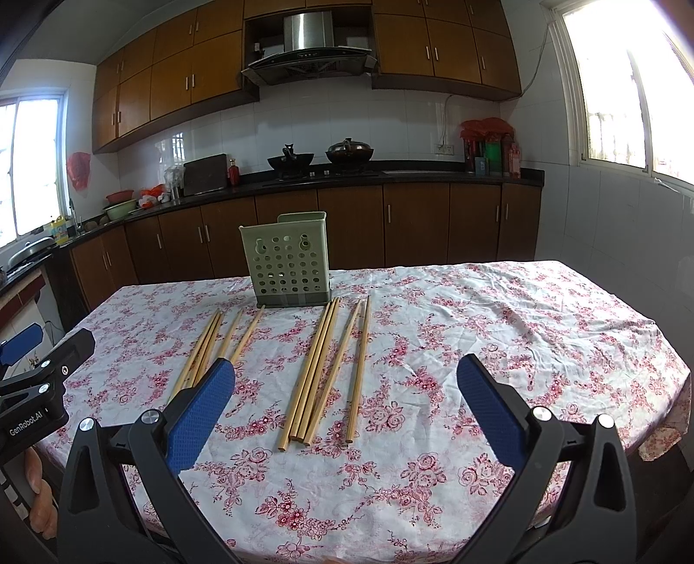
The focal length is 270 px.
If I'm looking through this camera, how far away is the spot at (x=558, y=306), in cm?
About 35.6 cm.
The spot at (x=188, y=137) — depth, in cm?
About 172.5 cm.
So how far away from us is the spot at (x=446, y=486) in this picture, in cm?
About 15.4 cm.
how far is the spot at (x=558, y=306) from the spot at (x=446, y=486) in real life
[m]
About 0.373 m.
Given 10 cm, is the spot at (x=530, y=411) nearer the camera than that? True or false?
True.
